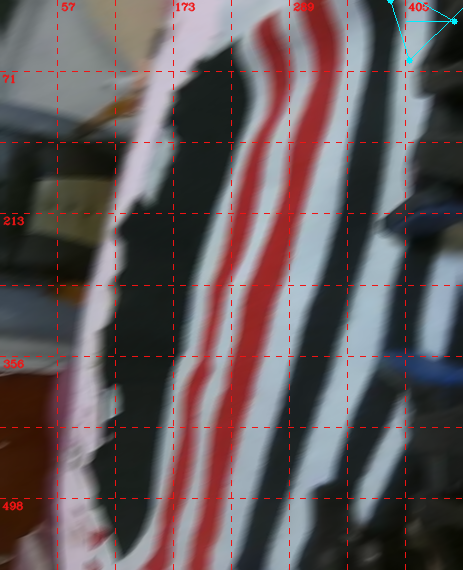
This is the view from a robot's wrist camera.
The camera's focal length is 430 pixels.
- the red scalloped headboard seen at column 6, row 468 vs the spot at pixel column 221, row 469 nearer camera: the spot at pixel column 221, row 469
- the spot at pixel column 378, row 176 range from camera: 0.170 metres
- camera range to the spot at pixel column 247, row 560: 0.195 metres
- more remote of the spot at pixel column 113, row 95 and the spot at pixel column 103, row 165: the spot at pixel column 113, row 95
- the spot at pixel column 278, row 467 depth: 0.186 metres
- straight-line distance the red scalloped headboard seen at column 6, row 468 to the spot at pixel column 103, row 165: 1.284 metres
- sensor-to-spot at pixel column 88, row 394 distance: 0.430 metres
